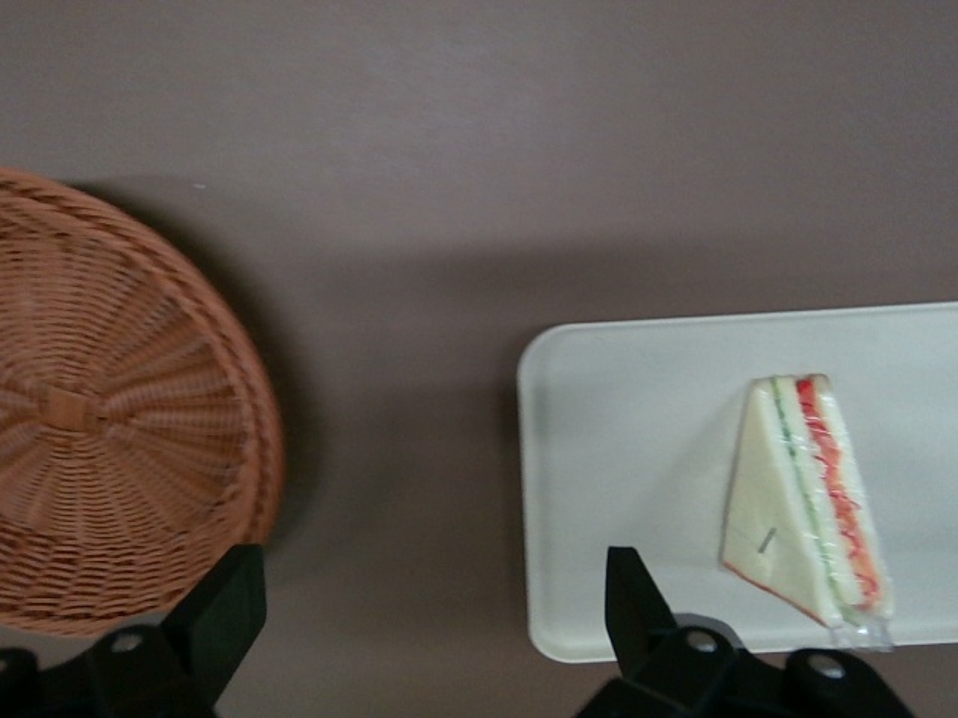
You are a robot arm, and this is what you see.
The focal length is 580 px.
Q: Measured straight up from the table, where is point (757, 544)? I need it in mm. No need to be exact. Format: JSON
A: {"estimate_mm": 36}
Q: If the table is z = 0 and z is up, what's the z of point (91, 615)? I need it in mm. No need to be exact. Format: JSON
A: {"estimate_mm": 46}
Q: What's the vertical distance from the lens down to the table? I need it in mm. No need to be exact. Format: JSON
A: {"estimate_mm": 357}
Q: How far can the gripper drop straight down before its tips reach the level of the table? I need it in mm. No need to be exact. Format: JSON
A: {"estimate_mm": 218}
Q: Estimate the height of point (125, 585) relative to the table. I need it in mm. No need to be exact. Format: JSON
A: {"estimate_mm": 32}
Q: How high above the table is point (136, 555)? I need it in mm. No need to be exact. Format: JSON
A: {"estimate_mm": 18}
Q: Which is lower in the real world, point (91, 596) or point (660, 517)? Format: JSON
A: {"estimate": "point (660, 517)"}
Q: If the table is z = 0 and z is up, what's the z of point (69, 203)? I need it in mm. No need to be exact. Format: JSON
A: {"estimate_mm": 59}
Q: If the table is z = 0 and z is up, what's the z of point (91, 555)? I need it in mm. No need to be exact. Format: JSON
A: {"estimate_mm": 16}
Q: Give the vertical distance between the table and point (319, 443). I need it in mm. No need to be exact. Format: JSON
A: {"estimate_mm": 0}
